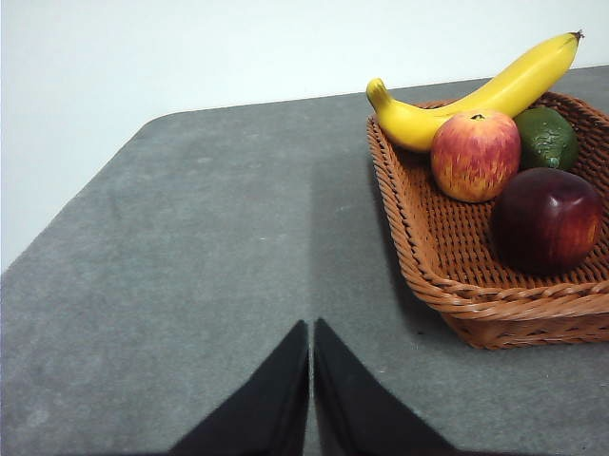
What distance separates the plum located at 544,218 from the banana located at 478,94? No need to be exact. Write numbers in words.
Eighteen centimetres.

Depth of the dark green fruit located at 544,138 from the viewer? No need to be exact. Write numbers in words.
Thirty-five centimetres.

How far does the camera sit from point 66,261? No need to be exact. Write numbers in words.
Thirty-eight centimetres.

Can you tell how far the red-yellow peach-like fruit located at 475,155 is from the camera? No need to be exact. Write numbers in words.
Thirty-three centimetres.

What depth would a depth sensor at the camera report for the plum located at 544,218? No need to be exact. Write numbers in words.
Twenty-six centimetres.

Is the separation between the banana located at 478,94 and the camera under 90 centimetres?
Yes.

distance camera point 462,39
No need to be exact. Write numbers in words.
Sixty-six centimetres.

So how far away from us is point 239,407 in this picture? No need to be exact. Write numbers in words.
Eight centimetres.

